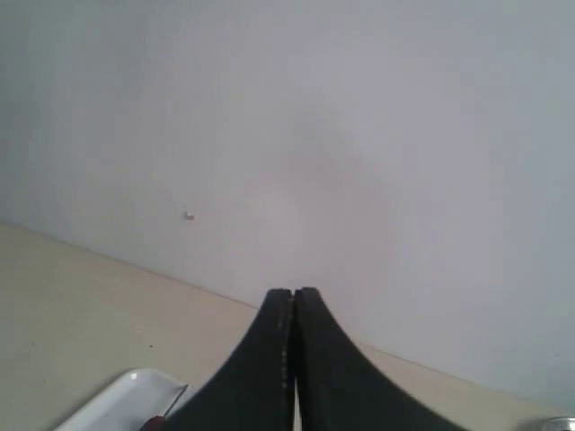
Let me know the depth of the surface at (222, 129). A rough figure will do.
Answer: 65 cm
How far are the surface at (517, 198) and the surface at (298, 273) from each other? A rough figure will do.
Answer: 31 cm
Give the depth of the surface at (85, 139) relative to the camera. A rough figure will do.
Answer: 76 cm
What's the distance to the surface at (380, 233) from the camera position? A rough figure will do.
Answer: 60 cm
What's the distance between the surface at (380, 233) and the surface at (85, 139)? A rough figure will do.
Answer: 52 cm
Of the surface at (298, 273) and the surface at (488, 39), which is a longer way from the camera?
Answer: The surface at (298, 273)
